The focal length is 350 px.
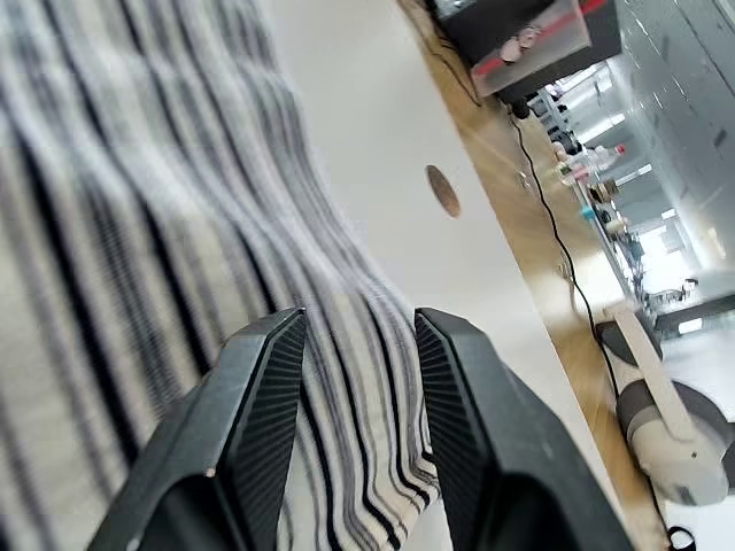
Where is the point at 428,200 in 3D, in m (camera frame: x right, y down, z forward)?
(0.048, -0.072, 0.261)

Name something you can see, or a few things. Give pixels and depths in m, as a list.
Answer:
- striped cloth (137, 231): 0.093 m

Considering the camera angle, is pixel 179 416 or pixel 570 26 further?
pixel 570 26

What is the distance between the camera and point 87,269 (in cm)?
8.3

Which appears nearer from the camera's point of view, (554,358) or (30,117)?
(30,117)

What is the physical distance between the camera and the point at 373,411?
0.132 metres

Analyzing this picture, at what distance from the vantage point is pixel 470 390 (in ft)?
0.201

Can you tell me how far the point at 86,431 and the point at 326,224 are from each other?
0.112m

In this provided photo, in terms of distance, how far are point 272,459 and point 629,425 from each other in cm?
54.0

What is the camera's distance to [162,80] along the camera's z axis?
12.2cm

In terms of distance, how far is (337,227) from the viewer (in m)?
0.162

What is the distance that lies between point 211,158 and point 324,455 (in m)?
0.110

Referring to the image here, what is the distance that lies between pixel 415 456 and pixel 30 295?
0.132m

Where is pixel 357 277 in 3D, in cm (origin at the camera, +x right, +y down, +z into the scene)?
(-0.3, -0.8, 15.5)

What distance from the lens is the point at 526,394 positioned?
0.062m

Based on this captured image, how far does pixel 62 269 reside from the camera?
79 mm

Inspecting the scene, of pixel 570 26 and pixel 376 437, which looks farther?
pixel 570 26

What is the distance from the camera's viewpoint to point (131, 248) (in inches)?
3.59
